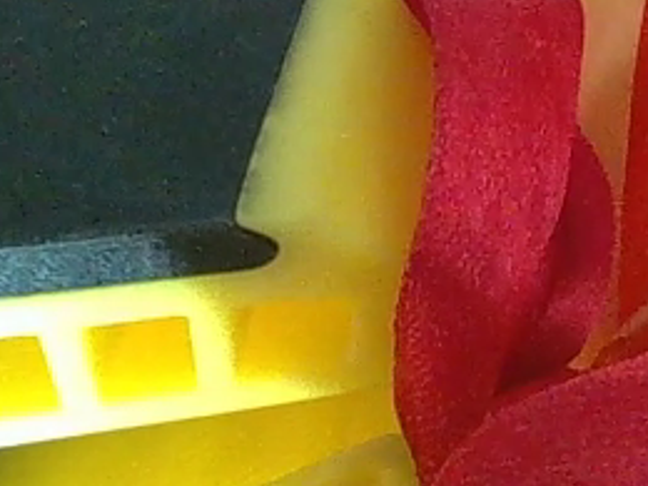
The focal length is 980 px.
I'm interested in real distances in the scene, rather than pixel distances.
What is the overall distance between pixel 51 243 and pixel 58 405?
18 mm

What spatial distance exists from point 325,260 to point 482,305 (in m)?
0.016

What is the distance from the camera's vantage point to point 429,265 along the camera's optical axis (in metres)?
0.076

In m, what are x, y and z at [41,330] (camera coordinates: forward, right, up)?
(0.072, -0.020, -0.006)

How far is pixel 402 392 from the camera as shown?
0.267ft

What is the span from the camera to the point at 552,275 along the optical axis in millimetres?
85

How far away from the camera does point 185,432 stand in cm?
10.2

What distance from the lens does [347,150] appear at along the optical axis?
0.073 m

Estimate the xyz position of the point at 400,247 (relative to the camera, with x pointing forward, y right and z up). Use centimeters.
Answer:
(7.4, 0.6, 0.0)

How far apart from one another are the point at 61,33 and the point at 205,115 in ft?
0.048

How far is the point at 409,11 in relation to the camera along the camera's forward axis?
0.086 meters

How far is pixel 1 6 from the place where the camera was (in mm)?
79

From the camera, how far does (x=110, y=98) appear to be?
74mm

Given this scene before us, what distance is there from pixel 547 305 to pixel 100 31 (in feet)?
0.143

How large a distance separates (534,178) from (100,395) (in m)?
0.039

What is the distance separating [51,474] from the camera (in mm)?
105

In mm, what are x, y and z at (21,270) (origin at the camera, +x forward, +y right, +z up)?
(68, -20, -2)
